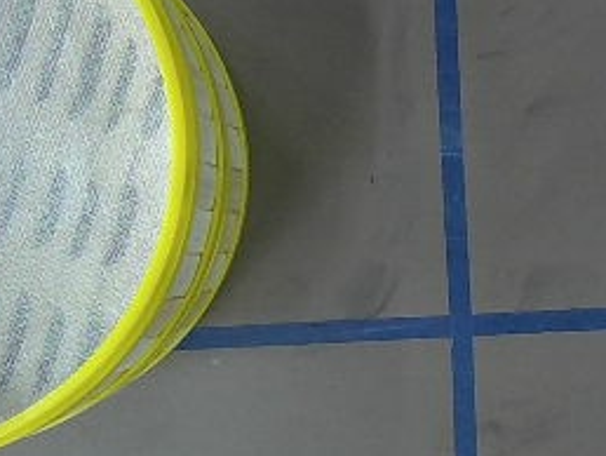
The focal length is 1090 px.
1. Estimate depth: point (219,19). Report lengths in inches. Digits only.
19.4
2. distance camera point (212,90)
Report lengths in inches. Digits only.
16.6
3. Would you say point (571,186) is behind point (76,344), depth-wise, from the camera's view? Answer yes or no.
yes
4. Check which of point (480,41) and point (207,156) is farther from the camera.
point (480,41)
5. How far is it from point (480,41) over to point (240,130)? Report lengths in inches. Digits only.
4.4
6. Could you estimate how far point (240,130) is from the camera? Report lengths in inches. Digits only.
18.7
